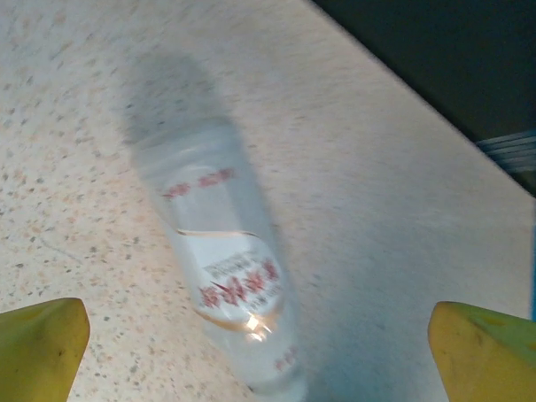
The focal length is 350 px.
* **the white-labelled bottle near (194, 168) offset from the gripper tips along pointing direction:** 109 mm
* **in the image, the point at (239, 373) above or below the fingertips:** below
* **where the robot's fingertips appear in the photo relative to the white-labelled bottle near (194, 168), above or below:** below
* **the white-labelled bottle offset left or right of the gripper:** left by 35 mm
